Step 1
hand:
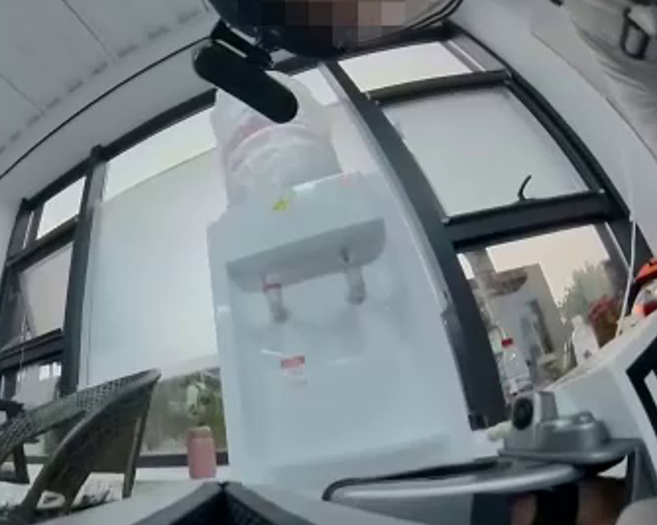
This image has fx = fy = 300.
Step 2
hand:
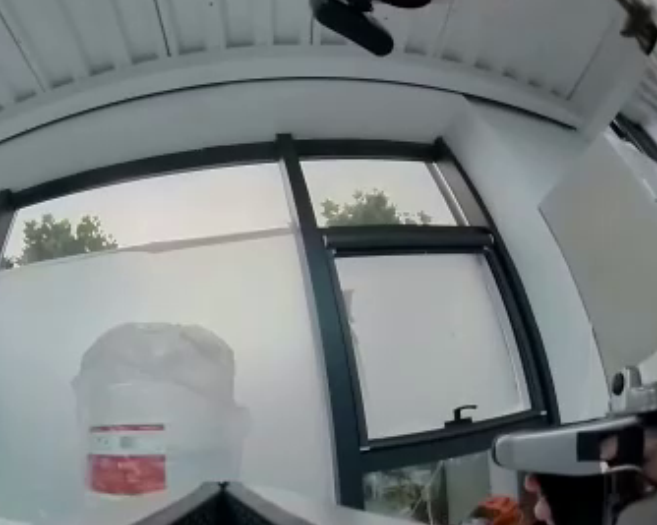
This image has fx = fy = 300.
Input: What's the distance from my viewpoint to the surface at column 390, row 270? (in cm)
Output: around 129.9 centimetres
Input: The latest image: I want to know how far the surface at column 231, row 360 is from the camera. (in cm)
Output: around 45.7 centimetres
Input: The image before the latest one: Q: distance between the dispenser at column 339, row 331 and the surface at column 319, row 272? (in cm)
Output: around 9.5 centimetres
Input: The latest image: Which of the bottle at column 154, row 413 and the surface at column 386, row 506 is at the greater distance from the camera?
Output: the surface at column 386, row 506
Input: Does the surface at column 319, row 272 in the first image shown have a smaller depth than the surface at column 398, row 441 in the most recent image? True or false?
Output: true
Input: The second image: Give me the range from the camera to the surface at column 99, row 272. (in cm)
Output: around 104.4 centimetres
